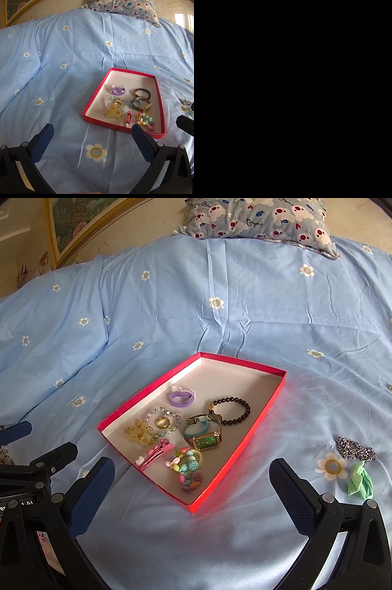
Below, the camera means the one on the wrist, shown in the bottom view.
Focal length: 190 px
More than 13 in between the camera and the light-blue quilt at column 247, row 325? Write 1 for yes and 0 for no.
1

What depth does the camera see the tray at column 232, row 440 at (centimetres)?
24.6 cm

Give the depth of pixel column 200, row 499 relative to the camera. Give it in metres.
0.164 m

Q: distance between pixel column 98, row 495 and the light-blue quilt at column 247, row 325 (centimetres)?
54.3 cm

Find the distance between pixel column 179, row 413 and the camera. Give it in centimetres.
30.8 cm

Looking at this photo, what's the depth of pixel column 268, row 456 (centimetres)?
21.0 cm

